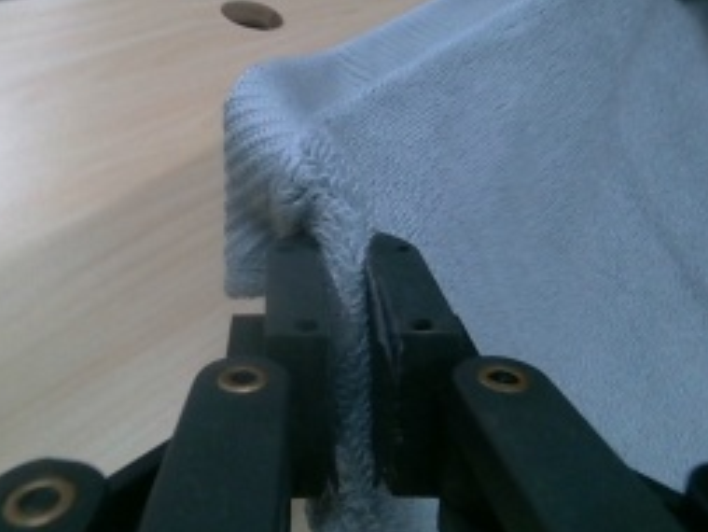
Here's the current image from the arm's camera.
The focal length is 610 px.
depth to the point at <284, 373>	0.072 metres
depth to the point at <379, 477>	0.092 metres
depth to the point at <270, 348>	0.078 metres
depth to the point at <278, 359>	0.078 metres
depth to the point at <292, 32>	0.458 metres
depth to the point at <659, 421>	0.239 metres
